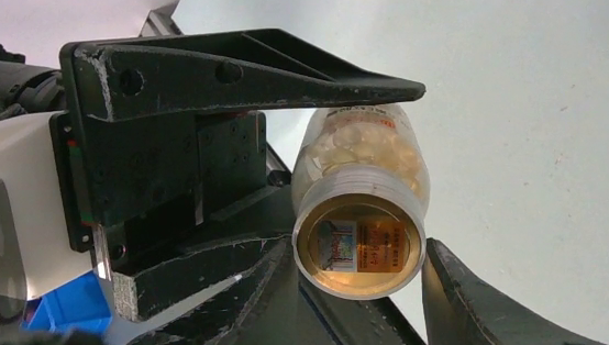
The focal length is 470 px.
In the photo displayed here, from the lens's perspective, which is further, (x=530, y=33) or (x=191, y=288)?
(x=530, y=33)

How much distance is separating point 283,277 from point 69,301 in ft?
2.458

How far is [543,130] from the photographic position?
34.4 cm

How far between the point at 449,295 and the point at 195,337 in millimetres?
49

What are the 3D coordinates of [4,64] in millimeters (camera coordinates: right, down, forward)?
(-137, -50, 239)

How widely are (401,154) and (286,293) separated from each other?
7.0 cm

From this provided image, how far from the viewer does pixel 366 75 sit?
197mm

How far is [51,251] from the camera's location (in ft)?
0.547

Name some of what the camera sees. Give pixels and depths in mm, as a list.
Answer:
- cap (361, 240): 136 mm

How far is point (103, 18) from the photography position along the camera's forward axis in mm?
716

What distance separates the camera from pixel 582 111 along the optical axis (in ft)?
1.071

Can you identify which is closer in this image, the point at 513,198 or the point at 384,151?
the point at 384,151

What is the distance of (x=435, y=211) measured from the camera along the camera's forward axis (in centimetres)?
39.9

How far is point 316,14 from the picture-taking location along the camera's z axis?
1.703 ft

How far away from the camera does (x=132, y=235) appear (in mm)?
183

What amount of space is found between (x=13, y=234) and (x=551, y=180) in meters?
0.330

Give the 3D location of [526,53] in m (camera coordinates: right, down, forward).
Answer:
(0.176, -0.095, 0.360)

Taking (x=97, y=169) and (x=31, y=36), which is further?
(x=31, y=36)
